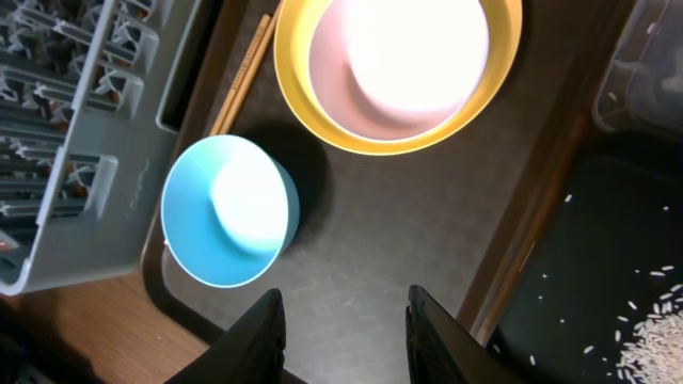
Query: Tell me: the surface at [139, 133] or the surface at [446, 44], which is nearer the camera?
Result: The surface at [446, 44]
